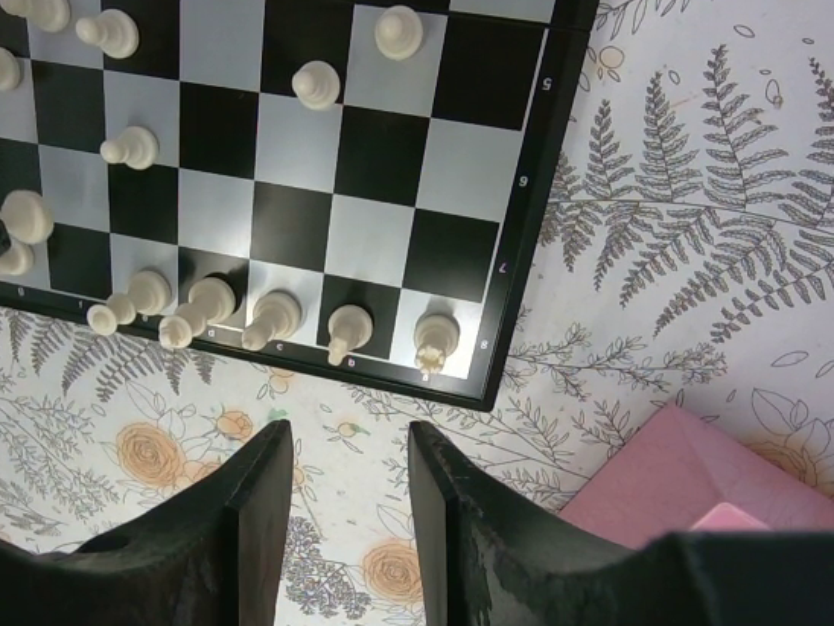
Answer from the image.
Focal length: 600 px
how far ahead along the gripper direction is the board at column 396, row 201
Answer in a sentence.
Only counting the approach direction, the board at column 396, row 201 is forward of the fingertip plane by 108 mm.
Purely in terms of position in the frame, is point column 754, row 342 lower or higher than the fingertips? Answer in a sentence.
In the frame, point column 754, row 342 appears higher than the fingertips.
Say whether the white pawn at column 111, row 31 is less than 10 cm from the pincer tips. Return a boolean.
false
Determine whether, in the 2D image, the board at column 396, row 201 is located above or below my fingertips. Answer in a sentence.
The board at column 396, row 201 appears above the fingertips in the 2D image.
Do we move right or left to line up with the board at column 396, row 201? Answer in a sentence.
With respect to the fingers, the board at column 396, row 201 is located on the right.
